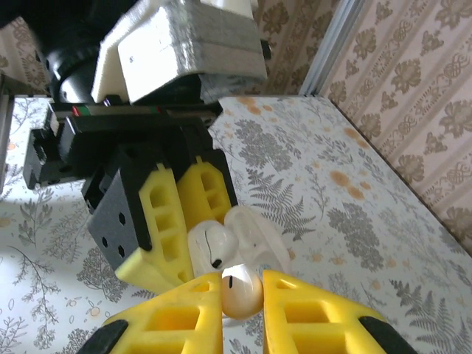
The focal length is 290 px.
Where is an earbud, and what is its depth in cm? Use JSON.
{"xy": [241, 287], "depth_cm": 8.5}
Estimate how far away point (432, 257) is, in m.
0.486
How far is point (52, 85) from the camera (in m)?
0.156
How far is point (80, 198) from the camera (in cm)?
40.2
